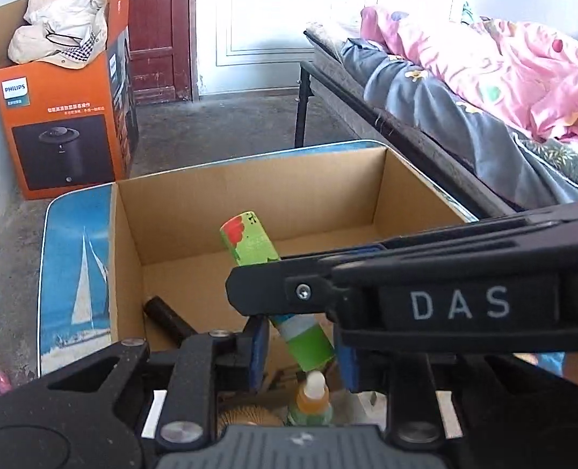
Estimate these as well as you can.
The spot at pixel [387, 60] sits 93.9 cm from the camera.
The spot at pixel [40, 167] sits 125.0 cm from the camera.
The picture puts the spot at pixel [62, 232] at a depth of 48.1 cm.
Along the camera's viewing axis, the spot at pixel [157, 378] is 9.5 cm out.
